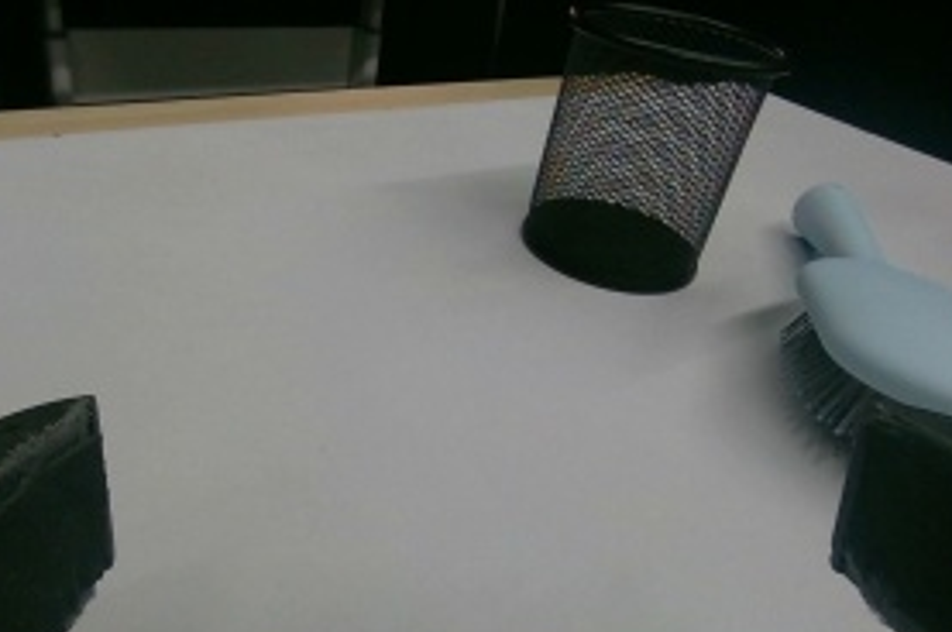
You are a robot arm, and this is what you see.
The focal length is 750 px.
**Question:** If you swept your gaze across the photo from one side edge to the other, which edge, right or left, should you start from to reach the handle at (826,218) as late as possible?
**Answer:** Left.

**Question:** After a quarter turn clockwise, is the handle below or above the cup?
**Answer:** Below.

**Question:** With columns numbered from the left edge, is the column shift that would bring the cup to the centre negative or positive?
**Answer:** Negative.

